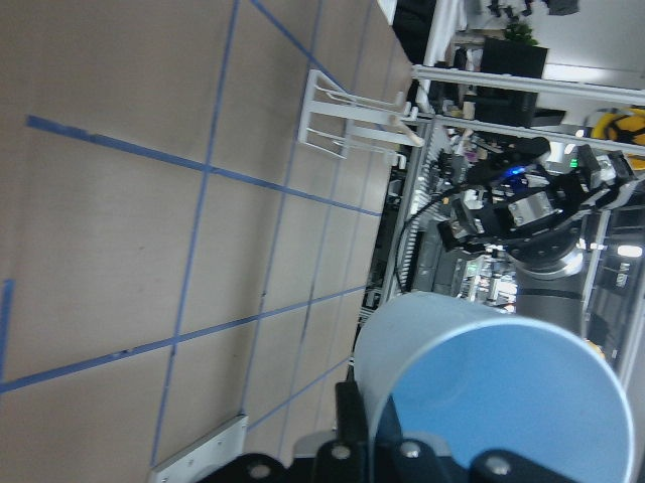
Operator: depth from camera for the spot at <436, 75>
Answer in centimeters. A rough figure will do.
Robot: 143 centimeters.
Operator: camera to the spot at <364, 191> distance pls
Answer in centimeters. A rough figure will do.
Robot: 127 centimeters.
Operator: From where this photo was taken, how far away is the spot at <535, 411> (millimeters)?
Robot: 168 millimeters.
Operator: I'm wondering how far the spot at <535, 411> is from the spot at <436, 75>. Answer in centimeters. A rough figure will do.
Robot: 141 centimeters.
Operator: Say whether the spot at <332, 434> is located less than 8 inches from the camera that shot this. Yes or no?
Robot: Yes.
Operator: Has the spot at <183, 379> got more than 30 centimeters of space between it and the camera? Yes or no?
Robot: Yes.
